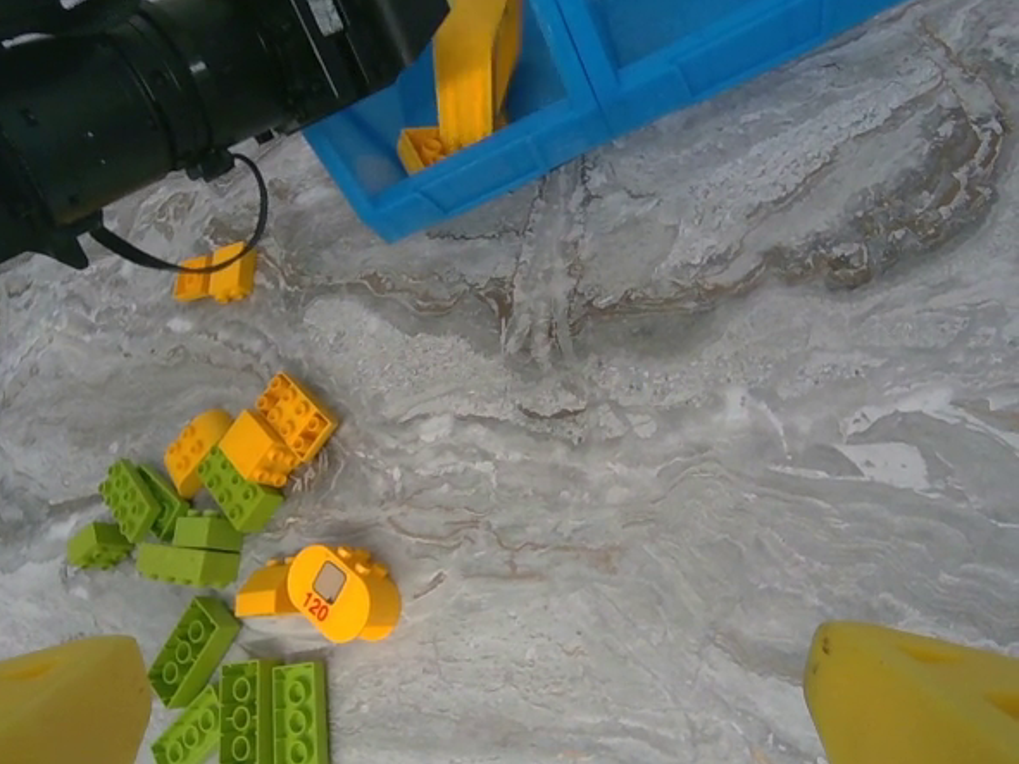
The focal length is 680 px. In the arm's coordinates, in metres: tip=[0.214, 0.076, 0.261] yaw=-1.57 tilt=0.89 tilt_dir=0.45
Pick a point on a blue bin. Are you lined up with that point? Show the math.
Blue bin: at (611, 59)
Going straight down, the gripper lands at: (741, 642)
Error right in the image ≈ -0.015 m
Error up in the image ≈ 0.288 m
Image right, in the arm's axes = (cos(yaw), sin(yaw)) = (cos(-1.57), sin(-1.57)) = (0.001, -1.000)
Image up, in the arm's axes = (-sin(yaw), cos(yaw)) = (1.000, 0.001)
Move = error right × image right + error up × image up = -0.015 × (0.001, -1.000) + 0.288 × (1.000, 0.001) = (0.288, 0.015) m
New position = tip + move = (0.214, 0.076) + (0.288, 0.015) = (0.502, 0.091) m
Length of the move = √(0.288² + 0.015²) = 0.288 m
Lined up (within 0.02 m)? 0.288 ≥ 0.02, so no
